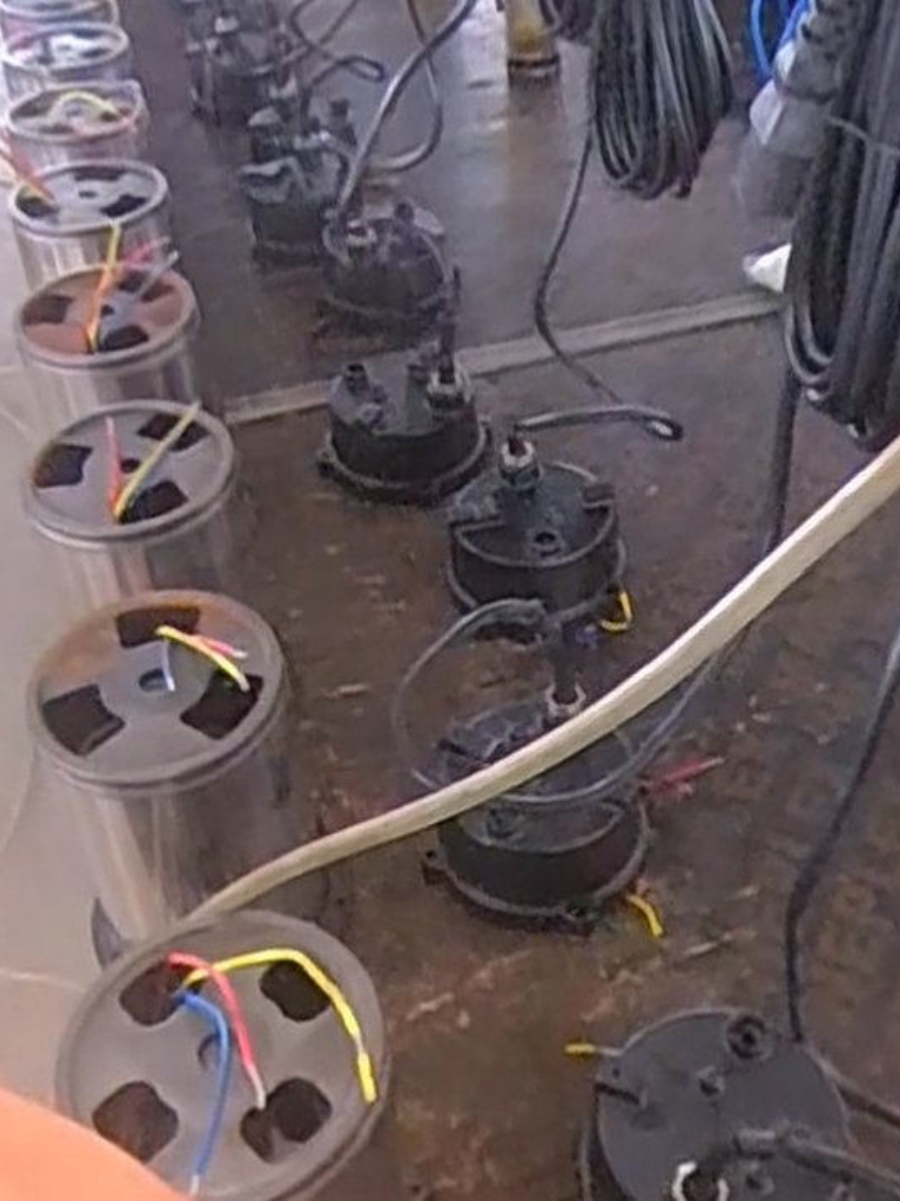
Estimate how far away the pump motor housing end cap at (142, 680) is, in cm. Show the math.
Edge pixels: (28, 688), (288, 688)
Actual span ≈ 12.2 cm
Span in the image = 288 - 28 = 260 px
Focal length ≈ 1310 px
Distance from the camera = focal length * actual span / span in the image = 1310 * 12.2 / 260 = 61.5 cm
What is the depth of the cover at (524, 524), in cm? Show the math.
Edge pixels: (445, 522), (619, 522)
Actual span ≈ 12.1 cm
Span in the image = 619 - 445 = 174 px
Distance from the camera = focal length * actual span / span in the image = 1310 * 12.1 / 174 = 91.1 cm
